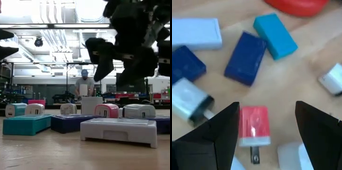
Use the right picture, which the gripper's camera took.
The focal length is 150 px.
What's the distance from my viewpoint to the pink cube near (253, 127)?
13.8 cm

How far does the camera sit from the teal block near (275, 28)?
20.5 cm

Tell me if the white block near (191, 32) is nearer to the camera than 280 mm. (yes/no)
yes

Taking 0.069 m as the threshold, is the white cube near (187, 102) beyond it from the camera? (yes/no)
yes

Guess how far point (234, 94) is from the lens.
17.4 cm

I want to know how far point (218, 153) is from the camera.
6.4 cm

